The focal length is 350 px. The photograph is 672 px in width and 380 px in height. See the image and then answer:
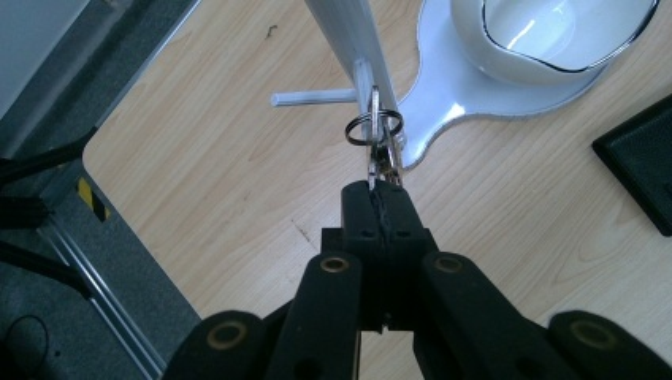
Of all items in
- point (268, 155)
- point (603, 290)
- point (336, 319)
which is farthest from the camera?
point (268, 155)

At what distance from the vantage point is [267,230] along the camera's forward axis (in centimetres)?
35.9

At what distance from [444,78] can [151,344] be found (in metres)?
1.22

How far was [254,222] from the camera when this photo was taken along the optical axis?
0.36 m

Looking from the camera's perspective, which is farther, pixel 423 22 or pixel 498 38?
pixel 423 22

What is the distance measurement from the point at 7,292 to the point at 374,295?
5.784 feet

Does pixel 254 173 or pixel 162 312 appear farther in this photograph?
pixel 162 312

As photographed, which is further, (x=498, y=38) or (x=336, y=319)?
(x=498, y=38)

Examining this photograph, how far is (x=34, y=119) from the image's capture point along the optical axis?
1254mm

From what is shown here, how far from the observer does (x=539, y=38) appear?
294mm

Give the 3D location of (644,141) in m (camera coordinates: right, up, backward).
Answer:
(0.241, 0.038, -0.267)

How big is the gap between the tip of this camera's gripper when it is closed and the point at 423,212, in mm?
221

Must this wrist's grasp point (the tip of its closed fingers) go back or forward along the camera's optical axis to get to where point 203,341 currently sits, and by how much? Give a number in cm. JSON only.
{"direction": "back", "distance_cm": 5.9}

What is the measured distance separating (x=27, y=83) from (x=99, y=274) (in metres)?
0.71

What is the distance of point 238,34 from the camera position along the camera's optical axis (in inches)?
15.13

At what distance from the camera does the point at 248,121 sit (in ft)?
1.23

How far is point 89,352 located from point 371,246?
4.887 ft

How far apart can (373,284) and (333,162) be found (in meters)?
0.27

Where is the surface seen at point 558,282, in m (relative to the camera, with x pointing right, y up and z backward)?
(0.189, -0.078, -0.290)

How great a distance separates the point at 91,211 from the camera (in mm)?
1207

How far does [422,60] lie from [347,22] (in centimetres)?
20.7

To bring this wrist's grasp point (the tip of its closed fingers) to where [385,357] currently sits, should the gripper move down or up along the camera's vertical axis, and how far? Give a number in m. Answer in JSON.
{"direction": "down", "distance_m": 0.148}

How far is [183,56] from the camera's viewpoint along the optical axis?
15.76 inches

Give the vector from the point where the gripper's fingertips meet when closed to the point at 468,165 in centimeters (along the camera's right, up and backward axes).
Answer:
(11.1, 3.0, -20.1)

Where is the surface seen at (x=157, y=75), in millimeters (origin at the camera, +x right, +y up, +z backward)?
(-213, 137, -407)

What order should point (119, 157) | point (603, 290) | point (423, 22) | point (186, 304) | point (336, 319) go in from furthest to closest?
point (186, 304)
point (119, 157)
point (423, 22)
point (603, 290)
point (336, 319)

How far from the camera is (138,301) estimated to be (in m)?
1.13
